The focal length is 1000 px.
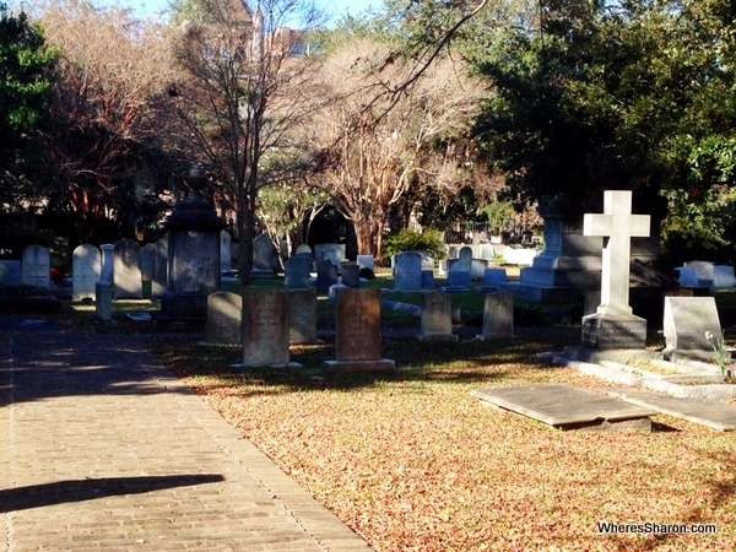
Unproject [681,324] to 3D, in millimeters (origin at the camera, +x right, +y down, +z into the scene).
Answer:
(4538, 702, 14461)

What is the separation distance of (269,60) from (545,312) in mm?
13950

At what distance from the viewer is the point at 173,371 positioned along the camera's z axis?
1380 cm

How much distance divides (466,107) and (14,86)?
2168 cm

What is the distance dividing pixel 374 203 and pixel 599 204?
20.1 meters

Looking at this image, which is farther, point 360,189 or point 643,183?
point 360,189

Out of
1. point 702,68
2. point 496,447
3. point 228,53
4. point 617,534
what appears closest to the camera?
point 617,534

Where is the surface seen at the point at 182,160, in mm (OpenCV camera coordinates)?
(-7030, -4385, 37781)

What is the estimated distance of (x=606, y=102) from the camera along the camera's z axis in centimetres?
1867

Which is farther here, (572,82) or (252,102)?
(252,102)

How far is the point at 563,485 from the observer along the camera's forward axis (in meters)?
7.71

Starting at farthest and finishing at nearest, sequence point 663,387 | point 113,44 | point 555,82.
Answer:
point 113,44
point 555,82
point 663,387

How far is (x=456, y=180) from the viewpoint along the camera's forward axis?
4559 cm

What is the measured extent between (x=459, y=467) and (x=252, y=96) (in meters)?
25.4

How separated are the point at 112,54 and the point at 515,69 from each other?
17.1 metres

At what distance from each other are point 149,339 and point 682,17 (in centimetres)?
1089

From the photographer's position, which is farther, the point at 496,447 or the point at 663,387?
the point at 663,387

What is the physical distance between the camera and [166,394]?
1180cm

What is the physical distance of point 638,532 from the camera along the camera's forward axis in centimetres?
652

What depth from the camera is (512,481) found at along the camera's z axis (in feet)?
25.7

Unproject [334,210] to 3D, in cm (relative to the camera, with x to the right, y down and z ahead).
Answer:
(-166, -322, 4903)

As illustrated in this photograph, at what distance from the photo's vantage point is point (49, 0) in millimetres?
41969

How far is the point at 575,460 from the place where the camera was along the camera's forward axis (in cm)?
851
